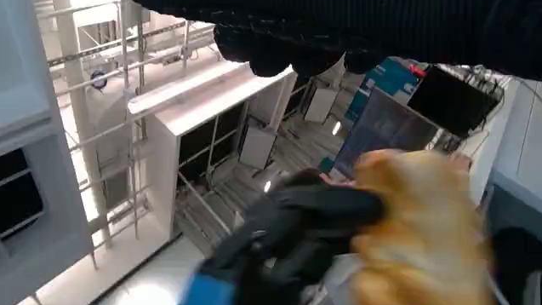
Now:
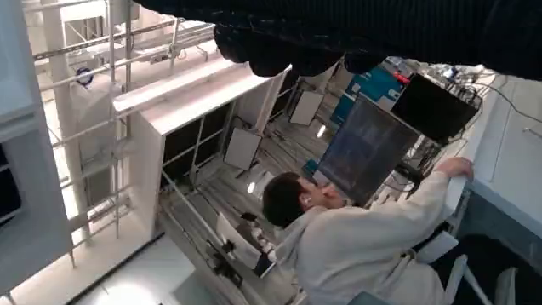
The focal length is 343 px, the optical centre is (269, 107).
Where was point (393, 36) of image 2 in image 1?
on the gripper
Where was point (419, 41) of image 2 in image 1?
on the gripper
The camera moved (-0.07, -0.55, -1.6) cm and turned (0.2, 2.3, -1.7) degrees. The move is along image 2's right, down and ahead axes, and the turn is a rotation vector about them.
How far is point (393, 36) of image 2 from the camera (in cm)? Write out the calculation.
Same point in image 1: it moves with the camera, so can't triangulate
Depth by eye ~ 6.4 cm
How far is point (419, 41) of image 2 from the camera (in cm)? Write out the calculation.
Same point in image 1: it moves with the camera, so can't triangulate
Depth by eye ~ 6.1 cm
